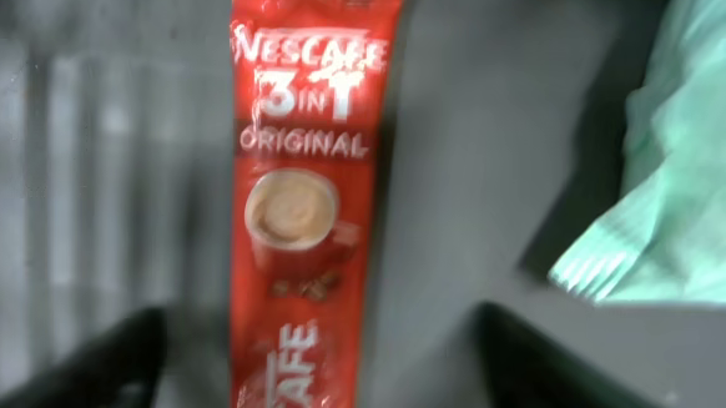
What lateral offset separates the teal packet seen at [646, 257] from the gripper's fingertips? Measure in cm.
5.7 right

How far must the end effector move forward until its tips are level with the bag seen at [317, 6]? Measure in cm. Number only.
1.8

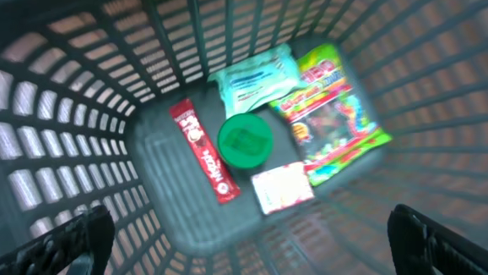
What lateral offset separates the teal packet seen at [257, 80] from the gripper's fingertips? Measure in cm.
0.5 right

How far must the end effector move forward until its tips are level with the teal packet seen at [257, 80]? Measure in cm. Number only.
30.6

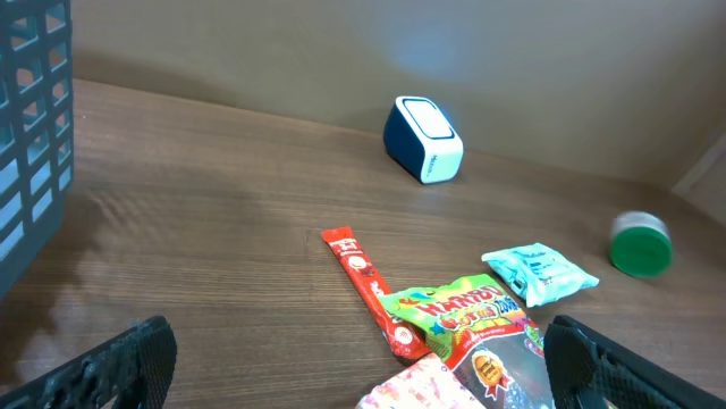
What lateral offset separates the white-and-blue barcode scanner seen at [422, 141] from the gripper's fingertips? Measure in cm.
8.4 right

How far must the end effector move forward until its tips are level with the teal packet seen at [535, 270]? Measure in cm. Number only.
25.2

